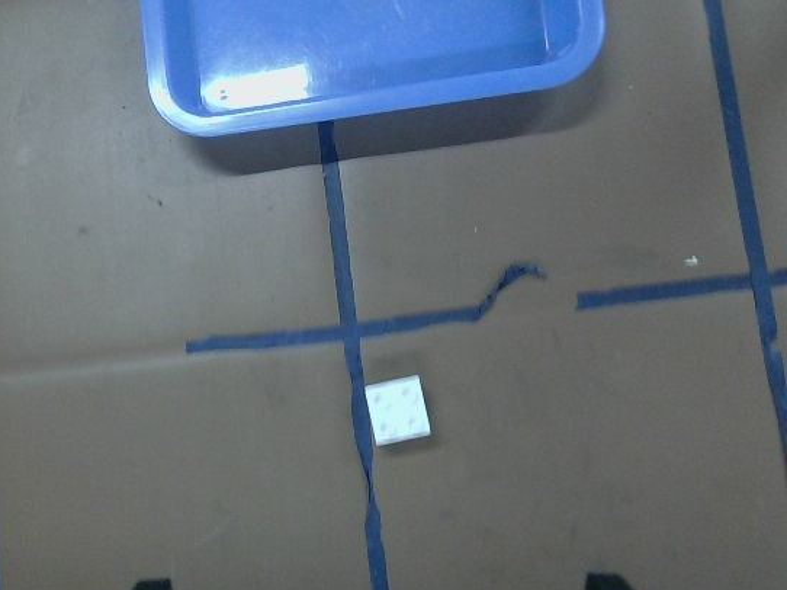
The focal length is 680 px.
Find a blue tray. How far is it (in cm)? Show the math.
Position in the image: (237, 66)
Endpoints: (147, 67), (585, 67)
Apparent size = 585 - 147 = 438 px
True size ≈ 25.3 cm
Depth = focal length · true size / apparent size = 680 · 25.3 / 438 = 39.3 cm
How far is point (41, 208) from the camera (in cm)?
43.7
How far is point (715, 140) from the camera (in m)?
0.400
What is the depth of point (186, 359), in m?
0.421
